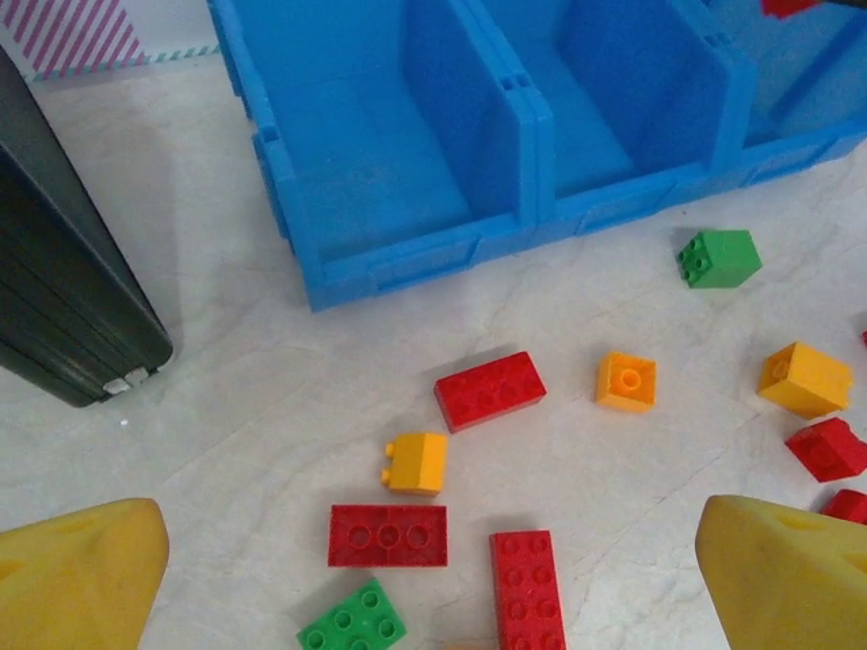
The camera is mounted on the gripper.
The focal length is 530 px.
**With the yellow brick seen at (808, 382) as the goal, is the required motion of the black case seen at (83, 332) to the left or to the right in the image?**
right

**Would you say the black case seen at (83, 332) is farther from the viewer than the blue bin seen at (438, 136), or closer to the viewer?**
closer

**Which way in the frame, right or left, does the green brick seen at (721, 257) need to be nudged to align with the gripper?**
left

